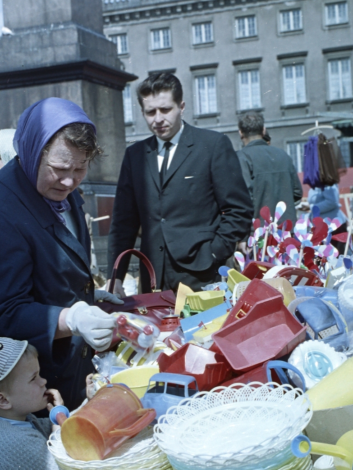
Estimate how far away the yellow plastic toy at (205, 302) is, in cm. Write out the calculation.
Opposite edges: (185, 302), (224, 295)
Physical size ≈ 14.4 cm
Size in the image = √((224 - 185)² + (302 - 295)²) = 40 px
Focal length ≈ 660 px
Depth = focal length · physical size / size in the image = 660 · 14.4 / 40 = 237.6 cm
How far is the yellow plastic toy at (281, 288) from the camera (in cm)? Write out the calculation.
Opposite edges: (264, 277), (288, 304)
Physical size ≈ 11.7 cm
Size in the image = √((288 - 264)² + (304 - 277)²) = 36 px
Depth = focal length · physical size / size in the image = 660 · 11.7 / 36 = 214.5 cm
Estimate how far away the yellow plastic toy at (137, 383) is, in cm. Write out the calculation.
Opposite edges: (156, 362), (135, 394)
Physical size ≈ 11.3 cm
Size in the image = √((156 - 135)² + (394 - 362)²) = 38 px
Depth = focal length · physical size / size in the image = 660 · 11.3 / 38 = 196.3 cm
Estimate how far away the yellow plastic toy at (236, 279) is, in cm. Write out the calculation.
Opposite edges: (229, 289), (249, 278)
Physical size ≈ 8.2 cm
Size in the image = √((249 - 229)² + (289 - 278)²) = 23 px
Depth = focal length · physical size / size in the image = 660 · 8.2 / 23 = 235.3 cm
